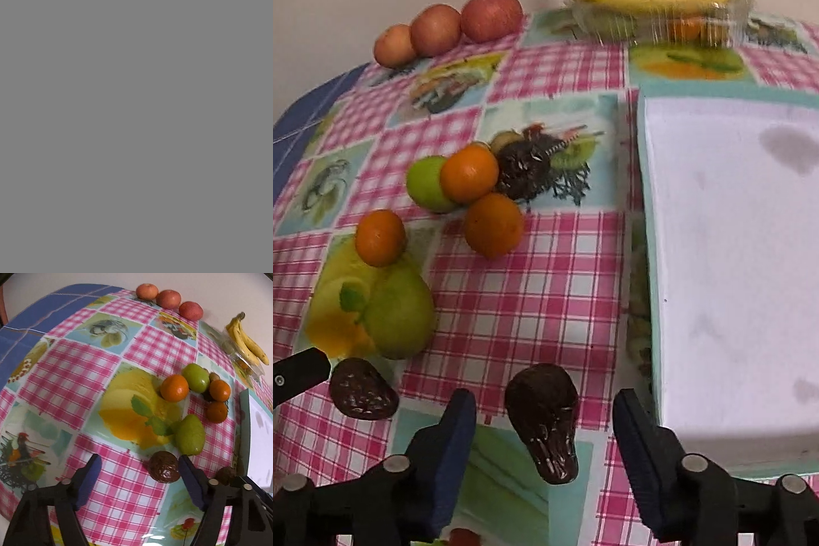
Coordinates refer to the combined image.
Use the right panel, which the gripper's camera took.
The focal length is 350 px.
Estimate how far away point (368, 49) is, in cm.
43.7
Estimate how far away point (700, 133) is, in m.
0.203
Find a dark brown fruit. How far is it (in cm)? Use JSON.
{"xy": [546, 430], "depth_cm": 13.9}
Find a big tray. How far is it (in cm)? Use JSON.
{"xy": [655, 258], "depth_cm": 15.2}
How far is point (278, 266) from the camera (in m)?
0.284
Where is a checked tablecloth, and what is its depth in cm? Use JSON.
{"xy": [537, 281], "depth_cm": 19.9}
